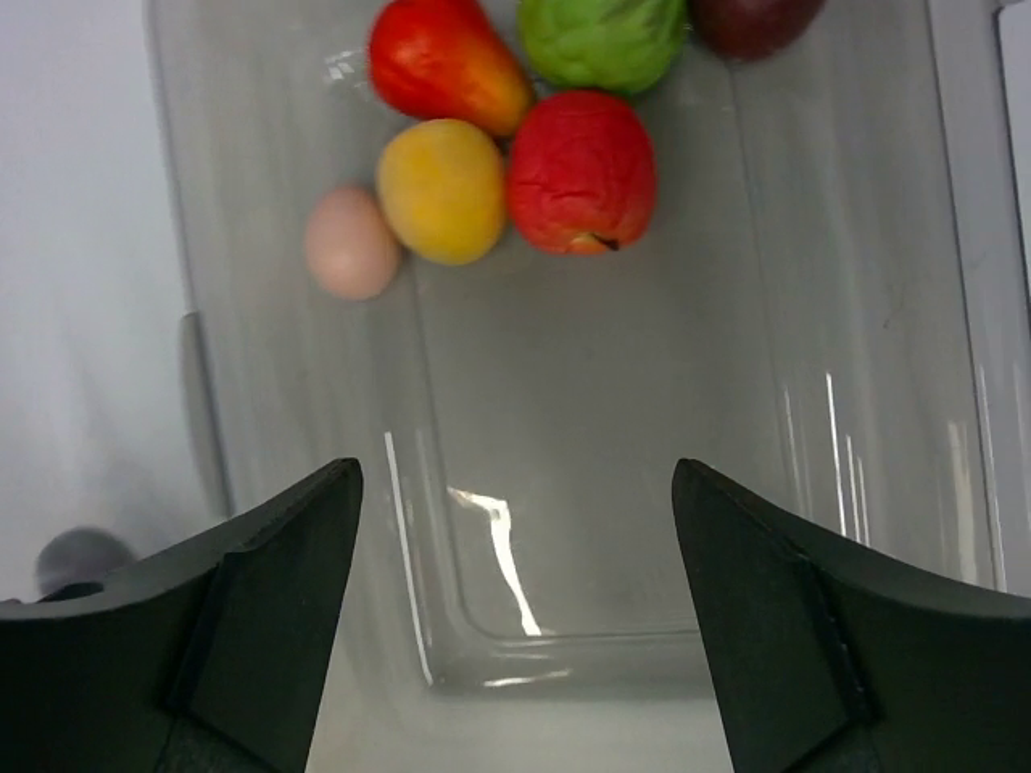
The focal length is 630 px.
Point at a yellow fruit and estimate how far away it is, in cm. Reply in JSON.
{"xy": [440, 190], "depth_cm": 27.1}
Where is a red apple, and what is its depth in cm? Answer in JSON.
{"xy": [580, 169], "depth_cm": 25.5}
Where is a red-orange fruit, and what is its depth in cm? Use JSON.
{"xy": [443, 62], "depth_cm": 27.5}
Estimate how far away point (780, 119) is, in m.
0.292
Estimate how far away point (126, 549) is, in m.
0.365
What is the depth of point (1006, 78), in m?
0.269
